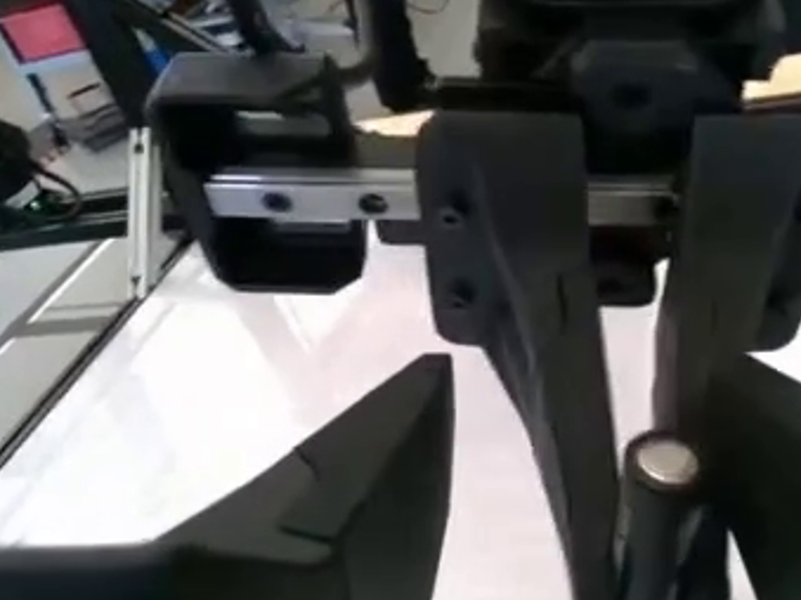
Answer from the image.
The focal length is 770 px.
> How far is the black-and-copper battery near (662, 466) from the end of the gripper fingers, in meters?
0.019 meters away.
